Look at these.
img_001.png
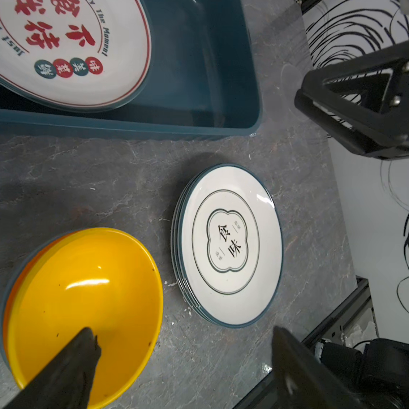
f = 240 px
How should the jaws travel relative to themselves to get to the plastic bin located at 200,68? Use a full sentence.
Using the gripper's own axes, the move from the fingertips to the plastic bin located at 200,68 is 3.1 cm right, 8.9 cm up and 35.5 cm forward.
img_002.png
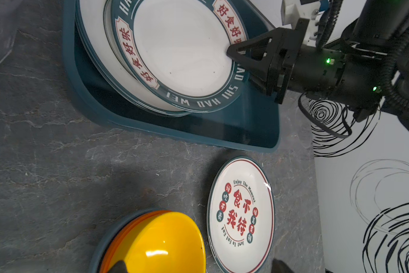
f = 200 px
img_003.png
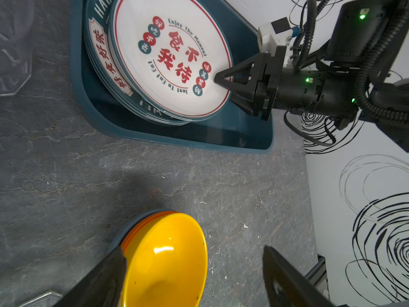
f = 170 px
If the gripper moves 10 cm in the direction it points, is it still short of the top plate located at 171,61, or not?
Yes
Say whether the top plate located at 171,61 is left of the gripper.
Yes
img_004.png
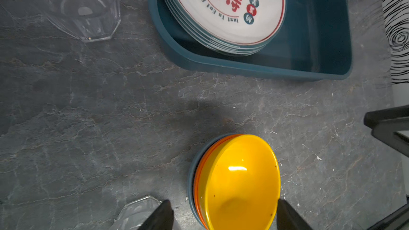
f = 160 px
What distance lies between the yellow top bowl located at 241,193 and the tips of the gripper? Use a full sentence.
The gap between the jaw tips and the yellow top bowl located at 241,193 is about 13.8 cm.
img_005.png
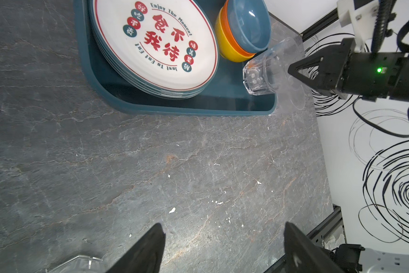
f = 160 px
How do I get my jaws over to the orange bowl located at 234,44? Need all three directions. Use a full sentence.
Seen from the gripper's frame, the fingertips reach the orange bowl located at 234,44 by moving 2.6 cm right, 10.5 cm up and 30.4 cm forward.
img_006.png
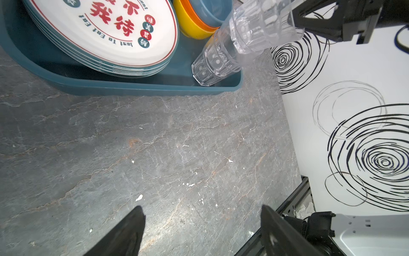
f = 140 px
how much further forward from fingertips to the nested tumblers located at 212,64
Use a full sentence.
The nested tumblers located at 212,64 lie ahead of the gripper tips, along the gripper axis, by 24.5 cm.
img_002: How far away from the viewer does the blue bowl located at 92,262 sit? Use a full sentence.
Relative to the camera, the blue bowl located at 92,262 sits at a depth of 18.2 cm.
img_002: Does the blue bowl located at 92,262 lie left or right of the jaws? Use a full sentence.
Compared with the jaws, the blue bowl located at 92,262 is off to the left.
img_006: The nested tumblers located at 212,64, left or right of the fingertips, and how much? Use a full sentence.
To line the gripper up with the nested tumblers located at 212,64, it needs to move 2.3 cm right.
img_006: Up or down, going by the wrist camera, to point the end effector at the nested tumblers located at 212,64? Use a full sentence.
For the fingers to point right at the nested tumblers located at 212,64, the wrist-cam view says move up.
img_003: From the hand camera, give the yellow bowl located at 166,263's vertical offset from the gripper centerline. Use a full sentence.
In the wrist camera image, the vertical offset of the yellow bowl located at 166,263 from the gripper's pointing line is 12.4 cm down.
